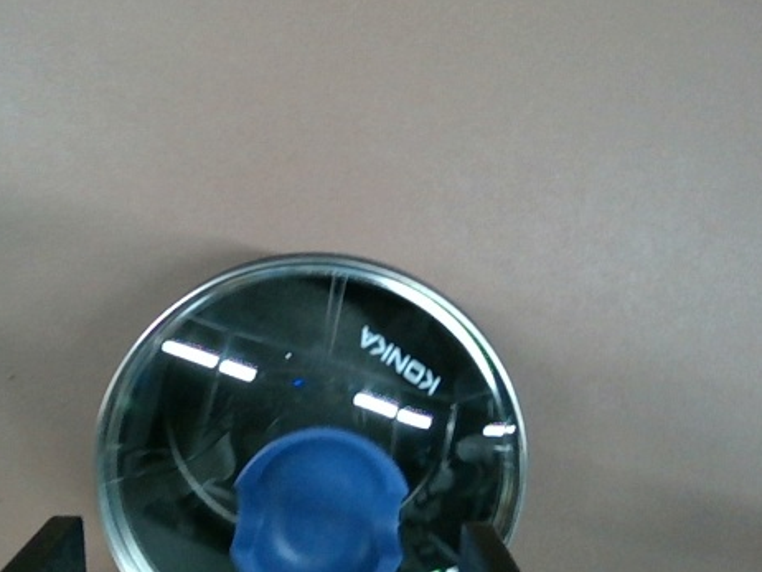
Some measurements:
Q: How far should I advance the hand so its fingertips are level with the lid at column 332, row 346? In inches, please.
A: ~4.2 in
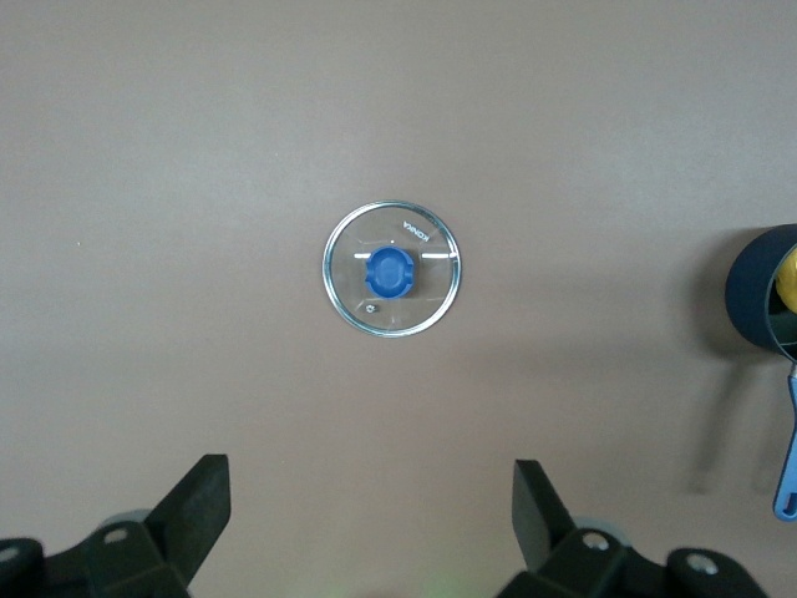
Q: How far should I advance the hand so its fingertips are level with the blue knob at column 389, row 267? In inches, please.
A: ~15.7 in
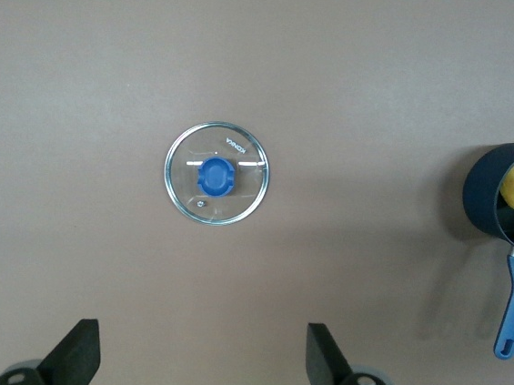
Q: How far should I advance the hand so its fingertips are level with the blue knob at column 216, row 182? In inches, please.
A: ~15.0 in
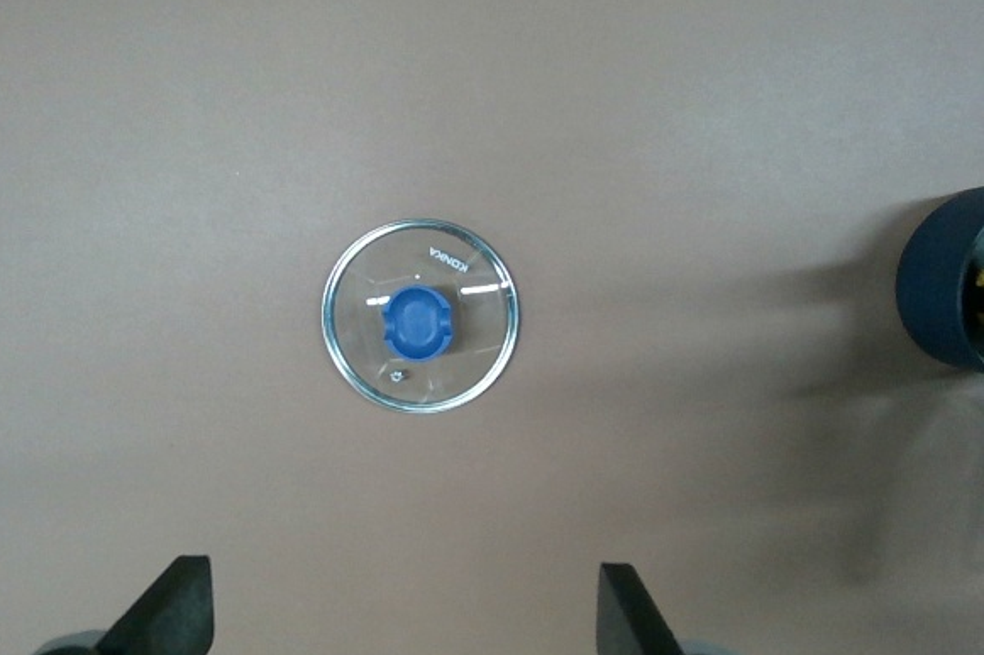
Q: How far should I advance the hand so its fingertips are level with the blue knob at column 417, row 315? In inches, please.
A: ~14.6 in
